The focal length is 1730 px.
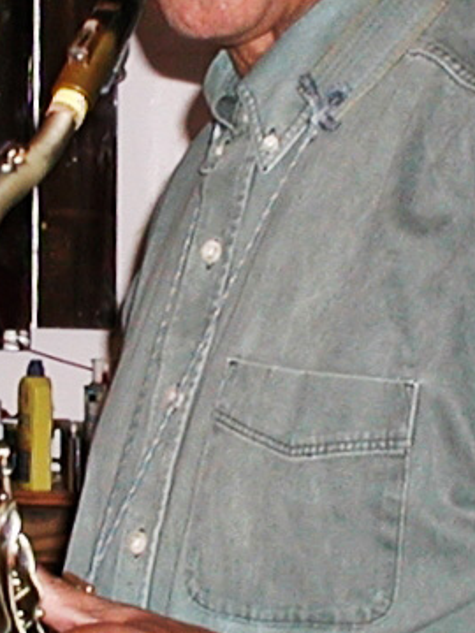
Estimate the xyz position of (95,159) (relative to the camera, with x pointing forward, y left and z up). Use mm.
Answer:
(2960, 240, 267)

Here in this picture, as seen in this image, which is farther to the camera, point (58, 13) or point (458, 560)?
point (58, 13)

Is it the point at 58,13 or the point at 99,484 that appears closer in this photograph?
the point at 99,484

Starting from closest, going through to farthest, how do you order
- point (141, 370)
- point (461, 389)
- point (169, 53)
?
point (461, 389)
point (141, 370)
point (169, 53)

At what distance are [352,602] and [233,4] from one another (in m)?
0.48

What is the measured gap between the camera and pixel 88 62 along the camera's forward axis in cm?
149

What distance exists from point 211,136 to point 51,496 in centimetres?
133

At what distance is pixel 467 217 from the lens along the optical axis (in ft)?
3.82

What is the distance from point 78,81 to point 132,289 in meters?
0.29

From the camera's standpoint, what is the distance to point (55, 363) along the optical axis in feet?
9.85

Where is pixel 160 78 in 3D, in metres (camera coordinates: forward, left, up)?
(2.95, 0.13, 0.40)

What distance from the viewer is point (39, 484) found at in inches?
109

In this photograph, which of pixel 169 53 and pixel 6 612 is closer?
pixel 6 612

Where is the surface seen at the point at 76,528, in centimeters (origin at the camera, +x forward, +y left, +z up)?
(141, 13, -17)

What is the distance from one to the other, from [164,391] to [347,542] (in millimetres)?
221

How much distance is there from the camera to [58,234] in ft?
9.78

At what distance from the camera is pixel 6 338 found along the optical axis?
7.00 ft

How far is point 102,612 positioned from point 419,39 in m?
0.48

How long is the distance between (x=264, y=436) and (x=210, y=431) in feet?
0.18

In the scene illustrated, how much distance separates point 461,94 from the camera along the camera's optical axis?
1.22 meters

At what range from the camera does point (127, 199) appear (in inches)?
117

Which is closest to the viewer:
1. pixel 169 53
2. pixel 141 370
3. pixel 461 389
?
pixel 461 389

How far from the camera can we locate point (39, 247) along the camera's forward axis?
2983 mm
